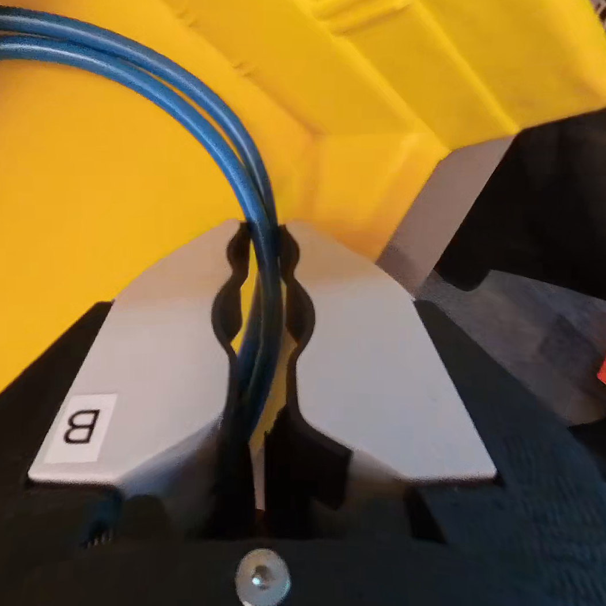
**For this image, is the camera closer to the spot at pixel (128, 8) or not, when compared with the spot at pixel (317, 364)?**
No

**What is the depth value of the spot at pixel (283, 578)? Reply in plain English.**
About 5.4 cm from the camera.

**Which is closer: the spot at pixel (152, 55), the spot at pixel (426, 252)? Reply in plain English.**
The spot at pixel (152, 55), it seems.

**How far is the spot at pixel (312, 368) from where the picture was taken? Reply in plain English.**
Close to 8.2 cm.

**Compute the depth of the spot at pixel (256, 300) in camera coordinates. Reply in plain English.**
14.1 cm.

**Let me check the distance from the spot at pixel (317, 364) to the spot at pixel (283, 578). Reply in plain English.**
Roughly 3.5 cm.

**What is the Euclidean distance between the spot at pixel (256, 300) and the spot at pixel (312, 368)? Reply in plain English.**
It's about 6.3 cm.

